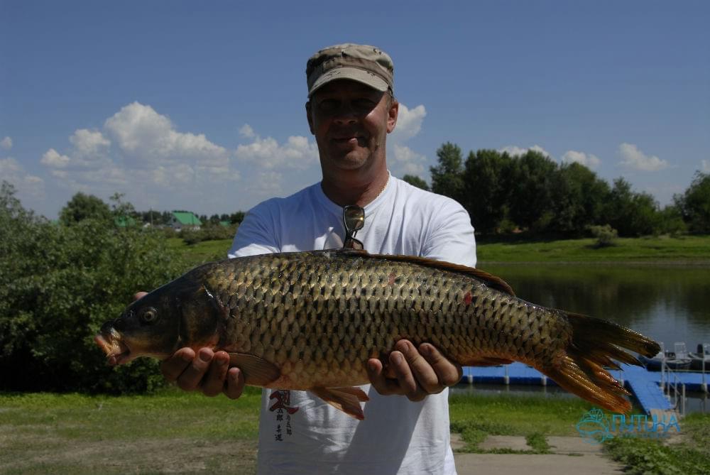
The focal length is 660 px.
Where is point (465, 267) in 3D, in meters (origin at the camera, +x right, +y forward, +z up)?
(0.44, 2.66, -0.12)

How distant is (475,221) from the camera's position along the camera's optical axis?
74.0m

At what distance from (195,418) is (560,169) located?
69.2 meters

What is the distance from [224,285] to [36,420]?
434 inches

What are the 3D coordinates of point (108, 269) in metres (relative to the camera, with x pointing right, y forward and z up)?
(-6.04, 16.20, -0.78)

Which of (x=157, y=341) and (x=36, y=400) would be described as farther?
(x=36, y=400)

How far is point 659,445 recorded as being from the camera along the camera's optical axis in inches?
349

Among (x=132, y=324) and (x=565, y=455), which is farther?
(x=565, y=455)

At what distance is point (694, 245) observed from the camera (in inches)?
2461

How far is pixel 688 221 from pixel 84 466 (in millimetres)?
82375

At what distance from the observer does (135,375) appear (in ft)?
51.3

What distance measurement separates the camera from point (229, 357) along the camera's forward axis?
8.39 ft

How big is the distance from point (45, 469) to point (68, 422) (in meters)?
4.06

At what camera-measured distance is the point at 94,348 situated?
1578 cm

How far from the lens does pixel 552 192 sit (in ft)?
236

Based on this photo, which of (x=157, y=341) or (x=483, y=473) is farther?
(x=483, y=473)

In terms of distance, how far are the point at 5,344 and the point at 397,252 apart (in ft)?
55.2

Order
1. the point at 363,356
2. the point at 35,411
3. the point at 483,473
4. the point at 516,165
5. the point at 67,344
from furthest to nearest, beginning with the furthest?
1. the point at 516,165
2. the point at 67,344
3. the point at 35,411
4. the point at 483,473
5. the point at 363,356

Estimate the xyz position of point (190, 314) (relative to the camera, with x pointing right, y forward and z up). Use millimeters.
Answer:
(-654, 2635, -308)

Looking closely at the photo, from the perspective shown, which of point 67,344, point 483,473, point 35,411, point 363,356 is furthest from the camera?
point 67,344

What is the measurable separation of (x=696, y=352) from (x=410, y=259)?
2471cm

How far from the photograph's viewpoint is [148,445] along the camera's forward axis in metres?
9.41

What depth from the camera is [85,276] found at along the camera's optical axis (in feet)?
52.0
